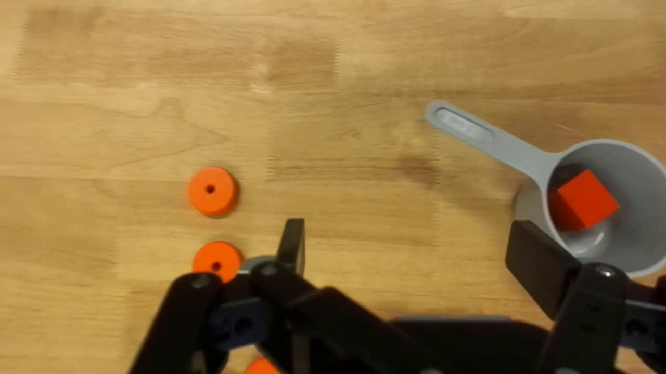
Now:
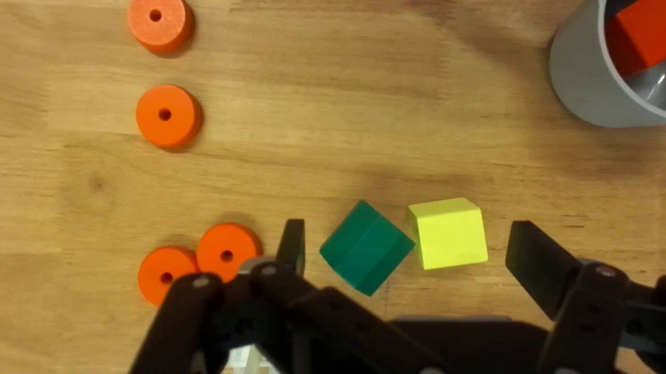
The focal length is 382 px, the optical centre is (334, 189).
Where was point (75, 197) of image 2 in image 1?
[134, 338]
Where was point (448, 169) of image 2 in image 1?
[446, 303]
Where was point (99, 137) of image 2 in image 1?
[158, 285]
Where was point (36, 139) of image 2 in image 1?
[105, 288]
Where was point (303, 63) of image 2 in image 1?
[325, 220]
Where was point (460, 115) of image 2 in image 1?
[451, 258]
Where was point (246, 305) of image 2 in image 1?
on the gripper
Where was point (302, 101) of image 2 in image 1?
[325, 250]
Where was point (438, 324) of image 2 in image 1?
on the gripper
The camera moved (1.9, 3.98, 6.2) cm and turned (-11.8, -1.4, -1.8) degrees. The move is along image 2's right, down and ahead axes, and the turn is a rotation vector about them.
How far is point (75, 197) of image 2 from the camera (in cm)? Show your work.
Same point in image 1: (134, 338)
Lens distortion: small
With the camera's turn undone = (134, 338) rotated by (11.8, 1.4, 1.8) degrees = (153, 246)
Disparity in x = 153 - 75 = 78 px
Pixels from centre = 153 - 334 = -181 px
Depth = (focal length * move right - pixels from centre * move ahead) / disparity = (382 * 1.9 - (-181) * 6.2) / 78 = (725.8 - (-1122.2)) / 78 = 1848 / 78 = 23.7 cm
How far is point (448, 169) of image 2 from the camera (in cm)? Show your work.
Same point in image 1: (446, 303)
Lens distortion: small
With the camera's turn undone = (446, 303) rotated by (11.8, 1.4, 1.8) degrees = (449, 225)
Disparity in y = 225 - 169 = 56 px
Pixels from centre = 225 - 189 = 36 px
Depth = (focal length * move down - pixels from centre * move ahead) / disparity = (382 * 3.98 - 36 * 6.2) / 56 = (1520.36 - 223.2) / 56 = 1297.16 / 56 = 23.2 cm
